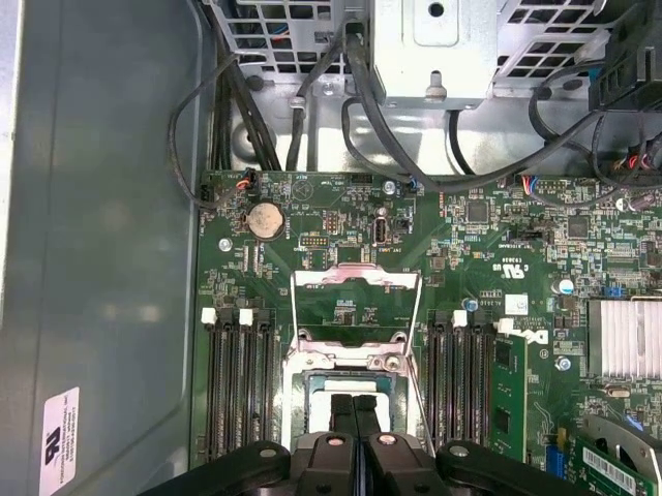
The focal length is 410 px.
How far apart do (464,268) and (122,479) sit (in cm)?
19.6

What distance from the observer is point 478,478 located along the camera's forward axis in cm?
9.7

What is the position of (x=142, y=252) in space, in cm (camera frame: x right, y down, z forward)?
(-8.2, 0.0, 17.9)

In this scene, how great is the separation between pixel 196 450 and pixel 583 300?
23.7 cm

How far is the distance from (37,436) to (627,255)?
28.7cm

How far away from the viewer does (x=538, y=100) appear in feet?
0.839

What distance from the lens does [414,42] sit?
0.161 m

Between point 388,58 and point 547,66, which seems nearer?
point 388,58

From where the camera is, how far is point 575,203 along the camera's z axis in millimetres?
225

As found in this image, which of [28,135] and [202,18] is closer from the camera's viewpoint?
[28,135]

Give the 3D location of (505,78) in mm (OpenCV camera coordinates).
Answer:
(108, -106, 248)

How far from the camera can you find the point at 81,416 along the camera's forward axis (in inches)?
5.41

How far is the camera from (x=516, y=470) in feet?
0.317

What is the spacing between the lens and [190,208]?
235mm

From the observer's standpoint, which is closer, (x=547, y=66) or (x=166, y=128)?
(x=166, y=128)

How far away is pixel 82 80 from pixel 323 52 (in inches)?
5.25

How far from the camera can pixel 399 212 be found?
239 mm

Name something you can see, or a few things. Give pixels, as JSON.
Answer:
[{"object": "cover", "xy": [359, 275]}]
